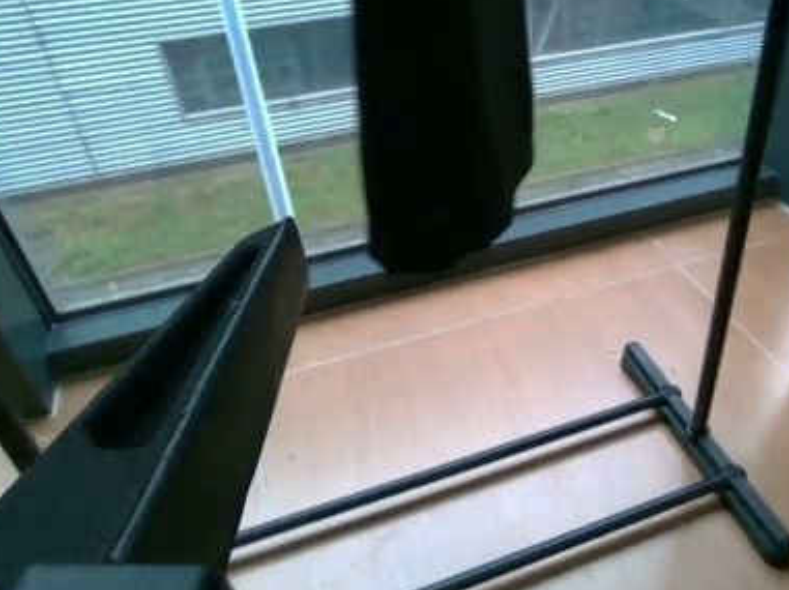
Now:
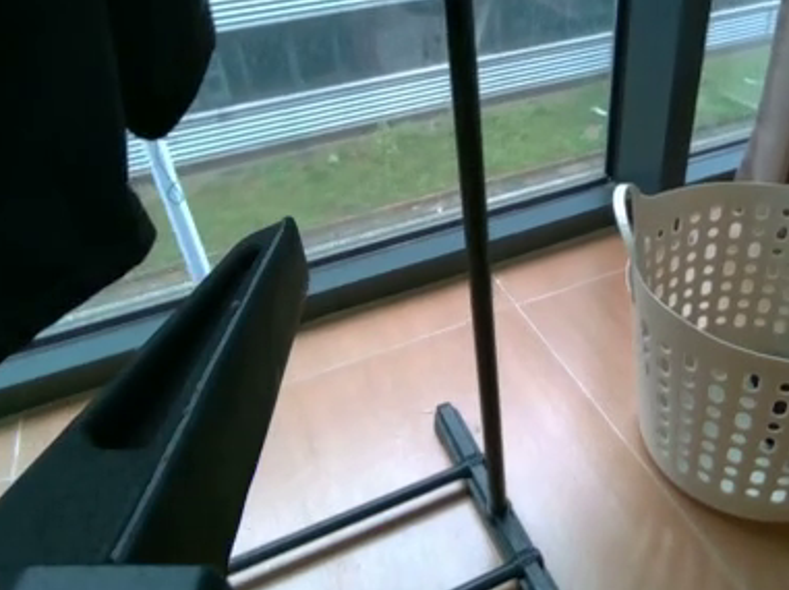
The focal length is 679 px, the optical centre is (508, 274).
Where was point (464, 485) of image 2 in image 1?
[659, 412]
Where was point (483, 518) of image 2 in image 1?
[681, 440]
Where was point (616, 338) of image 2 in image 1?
[778, 300]
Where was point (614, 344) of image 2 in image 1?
[777, 305]
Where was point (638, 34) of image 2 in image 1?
out of view
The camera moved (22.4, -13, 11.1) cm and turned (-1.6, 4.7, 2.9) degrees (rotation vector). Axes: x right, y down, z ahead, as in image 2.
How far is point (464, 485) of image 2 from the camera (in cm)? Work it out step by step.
In image 1: (659, 412)
Lens distortion: small
Without the rotation = (659, 412) rotated by (1.6, -4.7, -2.9) degrees = (607, 384)
Disparity in x = 607 − 464 = 143 px
Pixels from centre = 607 − 508 = 99 px
Depth = (focal length × move right − pixels from centre × move ahead) ÷ disparity = (679 × 22.4 − 99 × 11.1) ÷ 143 = (15209.6 − 1098.9) ÷ 143 = 14110.7 ÷ 143 = 98.7 cm
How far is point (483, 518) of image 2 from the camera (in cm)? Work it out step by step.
In image 1: (681, 440)
Lens distortion: small
Without the rotation = (681, 440) rotated by (1.6, -4.7, -2.9) degrees = (629, 410)
Disparity in x = 629 − 483 = 146 px
Pixels from centre = 629 − 508 = 121 px
Depth = (focal length × move right − pixels from centre × move ahead) ÷ disparity = (679 × 22.4 − 121 × 11.1) ÷ 146 = (15209.6 − 1343.1) ÷ 146 = 13866.5 ÷ 146 = 95.0 cm
